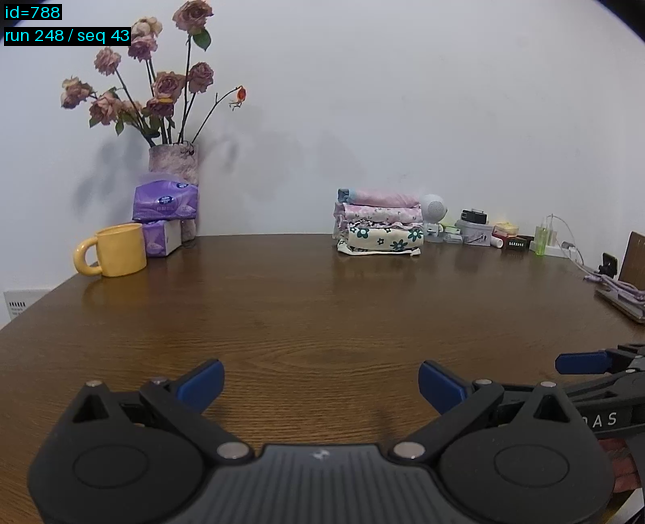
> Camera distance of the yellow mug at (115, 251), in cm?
41.4 cm.
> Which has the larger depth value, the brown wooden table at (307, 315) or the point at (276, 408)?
The brown wooden table at (307, 315).
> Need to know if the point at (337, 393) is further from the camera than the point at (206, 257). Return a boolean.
False
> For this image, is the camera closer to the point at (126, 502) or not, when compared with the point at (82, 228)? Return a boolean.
True
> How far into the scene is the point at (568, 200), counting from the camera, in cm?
87.7 cm.
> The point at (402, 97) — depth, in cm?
69.8 cm.
